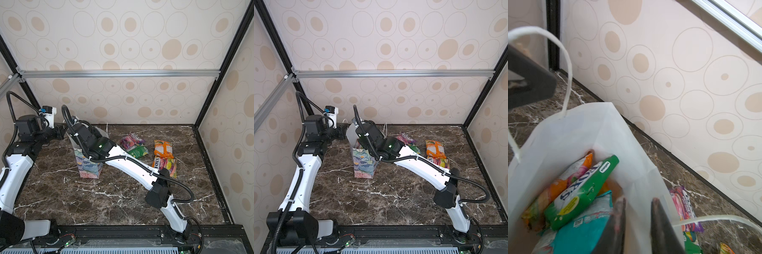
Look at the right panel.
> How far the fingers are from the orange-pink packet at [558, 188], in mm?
219 mm
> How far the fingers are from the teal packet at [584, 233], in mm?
141 mm
